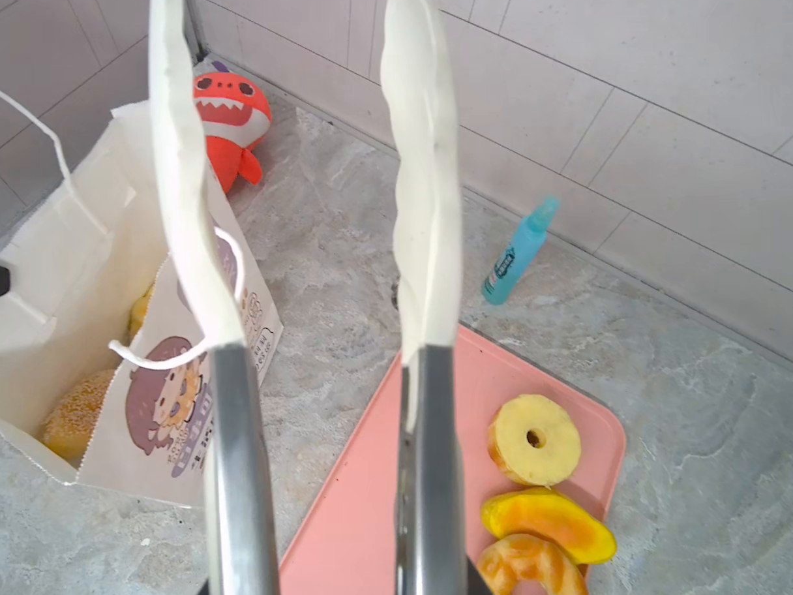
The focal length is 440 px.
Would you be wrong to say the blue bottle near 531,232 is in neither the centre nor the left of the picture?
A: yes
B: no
B
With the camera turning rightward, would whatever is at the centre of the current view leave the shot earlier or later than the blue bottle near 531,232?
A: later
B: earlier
B
